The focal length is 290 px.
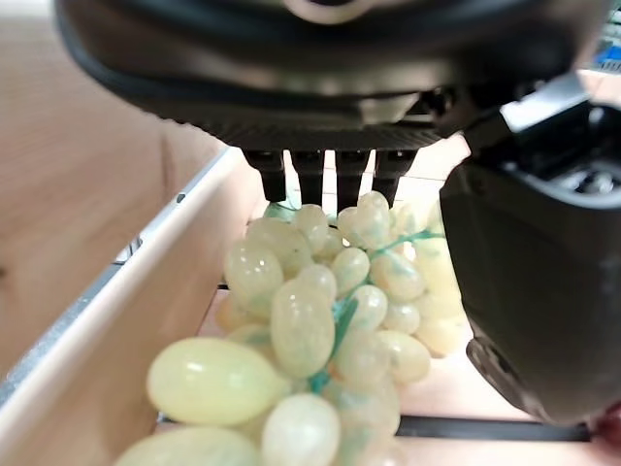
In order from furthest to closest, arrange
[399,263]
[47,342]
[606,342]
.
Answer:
[399,263]
[47,342]
[606,342]

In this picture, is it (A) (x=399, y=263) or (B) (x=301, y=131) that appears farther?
(A) (x=399, y=263)

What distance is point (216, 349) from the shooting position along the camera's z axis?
77mm

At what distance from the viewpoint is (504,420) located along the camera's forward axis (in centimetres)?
11.4

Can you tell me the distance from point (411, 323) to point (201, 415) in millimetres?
84

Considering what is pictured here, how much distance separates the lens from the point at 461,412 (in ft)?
0.38

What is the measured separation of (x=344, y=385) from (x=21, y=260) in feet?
0.30

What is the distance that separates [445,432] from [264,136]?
0.12 metres

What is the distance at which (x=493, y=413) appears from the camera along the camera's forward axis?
0.381ft

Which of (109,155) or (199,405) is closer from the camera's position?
(199,405)

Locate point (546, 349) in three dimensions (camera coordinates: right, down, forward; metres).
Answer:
(0.052, 0.024, 0.069)

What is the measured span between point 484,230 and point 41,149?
0.11 m

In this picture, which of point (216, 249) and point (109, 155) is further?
point (216, 249)

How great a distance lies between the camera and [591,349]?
6.3cm

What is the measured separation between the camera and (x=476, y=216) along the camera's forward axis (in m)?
0.07

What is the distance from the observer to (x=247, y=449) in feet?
0.22

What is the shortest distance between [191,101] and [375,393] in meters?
0.09

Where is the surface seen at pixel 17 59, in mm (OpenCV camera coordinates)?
(-70, -42, 66)

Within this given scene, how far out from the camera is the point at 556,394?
0.07m

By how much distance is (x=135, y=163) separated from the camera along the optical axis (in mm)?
109

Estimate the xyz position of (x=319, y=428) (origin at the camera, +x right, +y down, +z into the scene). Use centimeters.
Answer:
(-0.1, 4.4, 7.1)

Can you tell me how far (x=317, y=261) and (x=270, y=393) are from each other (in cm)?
6.1

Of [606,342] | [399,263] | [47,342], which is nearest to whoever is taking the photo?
[606,342]
